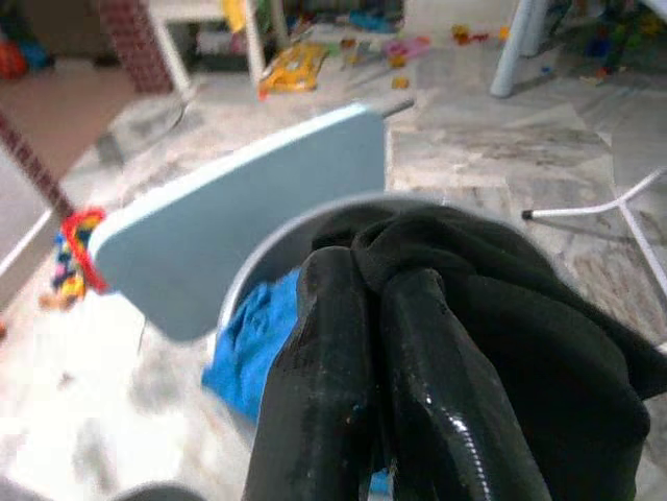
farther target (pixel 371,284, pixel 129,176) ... Pixel 129,176
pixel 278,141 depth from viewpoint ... 46.7 centimetres
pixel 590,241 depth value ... 117.6 centimetres
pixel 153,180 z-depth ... 149.1 centimetres
